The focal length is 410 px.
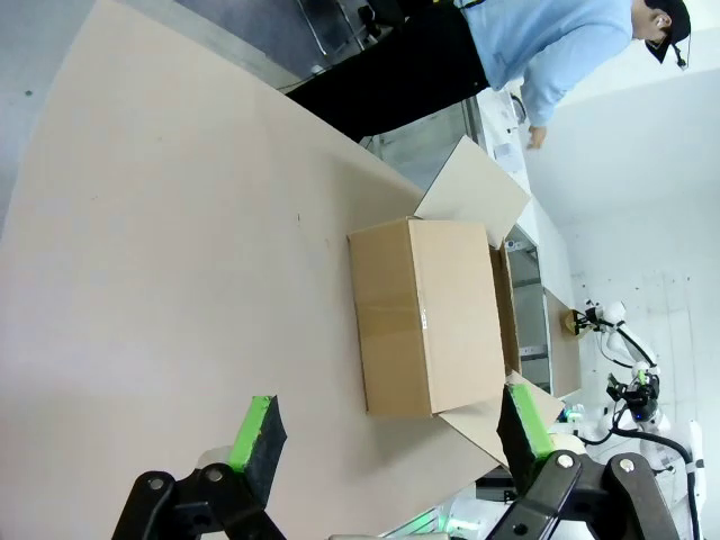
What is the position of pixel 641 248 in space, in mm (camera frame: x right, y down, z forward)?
(2082, -207, 2508)

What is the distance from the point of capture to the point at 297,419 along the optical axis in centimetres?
43.6

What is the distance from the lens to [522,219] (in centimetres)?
146.7

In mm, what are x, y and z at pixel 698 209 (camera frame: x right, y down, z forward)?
(2483, -486, 2229)

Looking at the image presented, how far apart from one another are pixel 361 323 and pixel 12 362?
0.422 metres

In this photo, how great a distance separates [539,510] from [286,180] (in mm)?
470

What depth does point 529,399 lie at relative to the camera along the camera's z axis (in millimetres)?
117

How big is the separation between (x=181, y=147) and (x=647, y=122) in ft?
7.741

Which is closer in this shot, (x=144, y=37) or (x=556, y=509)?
(x=556, y=509)

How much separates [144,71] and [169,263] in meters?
0.207

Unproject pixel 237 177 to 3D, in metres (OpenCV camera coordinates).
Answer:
(-0.135, -0.110, 0.431)

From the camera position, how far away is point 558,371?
194.7cm

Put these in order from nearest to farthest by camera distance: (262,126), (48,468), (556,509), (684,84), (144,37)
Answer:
(556,509)
(48,468)
(144,37)
(262,126)
(684,84)

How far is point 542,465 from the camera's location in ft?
0.300

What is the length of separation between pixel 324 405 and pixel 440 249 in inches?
9.97

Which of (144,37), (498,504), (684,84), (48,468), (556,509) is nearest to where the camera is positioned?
(556,509)

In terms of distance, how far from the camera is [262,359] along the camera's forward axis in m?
0.415

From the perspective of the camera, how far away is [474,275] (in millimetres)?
578

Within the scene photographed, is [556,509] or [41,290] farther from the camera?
[41,290]

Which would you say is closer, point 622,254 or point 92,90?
point 92,90

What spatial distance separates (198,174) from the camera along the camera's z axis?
388 millimetres

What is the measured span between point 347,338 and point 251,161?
25.3cm

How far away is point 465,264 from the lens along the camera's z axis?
57.0cm
